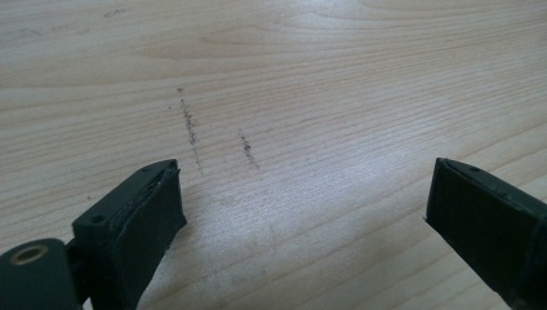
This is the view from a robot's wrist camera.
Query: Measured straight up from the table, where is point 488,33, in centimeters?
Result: It's 0.0 cm up.
